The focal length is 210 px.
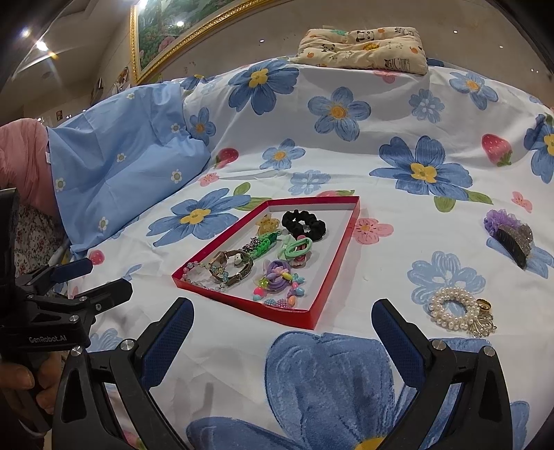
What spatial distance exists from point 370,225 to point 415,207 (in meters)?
0.111

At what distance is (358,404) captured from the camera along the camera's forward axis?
0.108 meters

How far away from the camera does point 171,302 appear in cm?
21.1

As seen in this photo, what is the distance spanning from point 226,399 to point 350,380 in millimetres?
94

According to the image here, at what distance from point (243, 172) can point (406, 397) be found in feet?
2.261

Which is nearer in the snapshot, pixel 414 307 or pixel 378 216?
pixel 414 307

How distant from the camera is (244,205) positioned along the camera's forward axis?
1.685 feet

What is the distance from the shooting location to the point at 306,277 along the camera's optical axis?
10.23 inches

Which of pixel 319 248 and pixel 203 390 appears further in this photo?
pixel 319 248

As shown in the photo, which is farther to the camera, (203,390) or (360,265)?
(360,265)

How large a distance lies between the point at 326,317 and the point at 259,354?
7.9 centimetres

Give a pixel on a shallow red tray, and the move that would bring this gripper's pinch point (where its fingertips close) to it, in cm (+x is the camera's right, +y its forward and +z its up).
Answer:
[341, 256], offset (7.6, 13.7, 1.2)

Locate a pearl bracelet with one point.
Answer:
(454,309)

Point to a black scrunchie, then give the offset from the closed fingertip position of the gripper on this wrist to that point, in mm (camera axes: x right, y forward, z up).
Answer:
[304, 224], offset (40, 252, 60)

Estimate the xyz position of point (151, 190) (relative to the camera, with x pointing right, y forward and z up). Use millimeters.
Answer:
(-449, 624, 164)

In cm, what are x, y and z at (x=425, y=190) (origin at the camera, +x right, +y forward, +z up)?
(32.5, 39.3, 10.6)

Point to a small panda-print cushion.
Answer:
[364, 48]

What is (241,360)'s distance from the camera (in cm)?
15.1

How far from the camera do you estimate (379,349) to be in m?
0.130

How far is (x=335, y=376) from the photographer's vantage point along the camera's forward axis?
0.127 m

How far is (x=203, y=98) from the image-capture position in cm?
70.5
